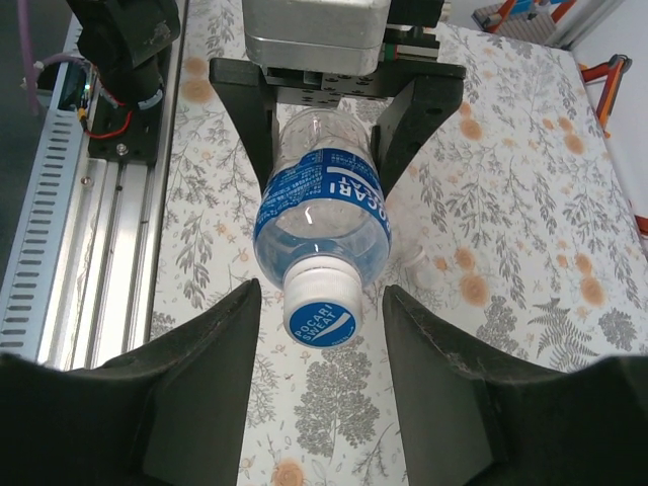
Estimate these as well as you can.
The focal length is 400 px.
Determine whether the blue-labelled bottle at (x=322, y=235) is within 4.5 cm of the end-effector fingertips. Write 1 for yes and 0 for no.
1
